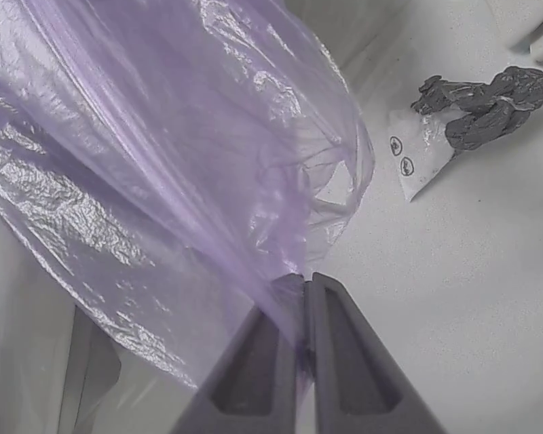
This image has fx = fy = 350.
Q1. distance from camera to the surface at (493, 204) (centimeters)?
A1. That's 44.1 centimeters.

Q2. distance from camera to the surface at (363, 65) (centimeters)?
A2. That's 43.4 centimeters.

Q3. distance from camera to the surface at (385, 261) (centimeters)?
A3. That's 44.8 centimeters.

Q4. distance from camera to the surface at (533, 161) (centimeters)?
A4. That's 43.6 centimeters.

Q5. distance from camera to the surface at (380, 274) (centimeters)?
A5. That's 44.9 centimeters.

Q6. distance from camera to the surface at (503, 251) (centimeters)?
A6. That's 44.5 centimeters.

